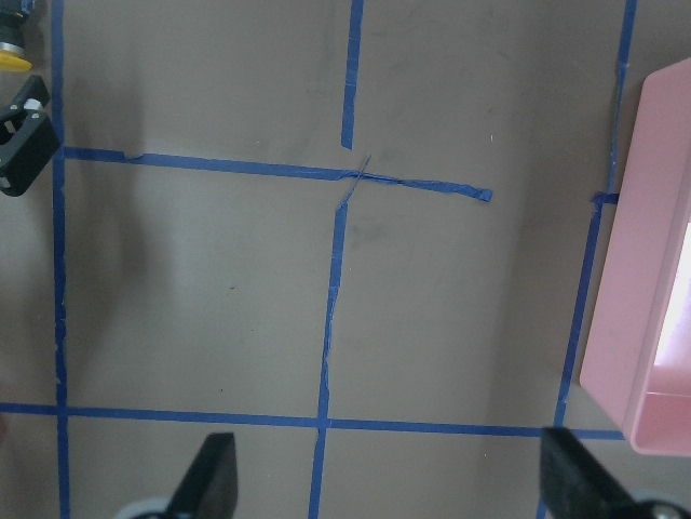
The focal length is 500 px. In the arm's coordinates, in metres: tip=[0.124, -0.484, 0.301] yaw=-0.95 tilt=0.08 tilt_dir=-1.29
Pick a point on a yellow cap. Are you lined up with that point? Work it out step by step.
Yellow cap: pixel (13, 62)
Spot straight below the gripper: (339, 281)
Error right in the image ≈ -0.247 m
Error up in the image ≈ 0.188 m
Image right, in the arm's axes = (cos(yaw), sin(yaw)) = (cos(-0.95), sin(-0.95)) = (0.582, -0.813)
Image up, in the arm's axes = (-sin(yaw), cos(yaw)) = (0.813, 0.582)
Move = error right · image right + error up · image up = -0.247 · (0.582, -0.813) + 0.188 · (0.813, 0.582) = (0.009, 0.310) m
Goal = tip + move = (0.124, -0.484) + (0.009, 0.310) = (0.133, -0.174) m
Distance to move = √(0.009² + 0.310²) = 0.310 m
Lined up (within 0.02 m)? 0.310 ≥ 0.02, so no
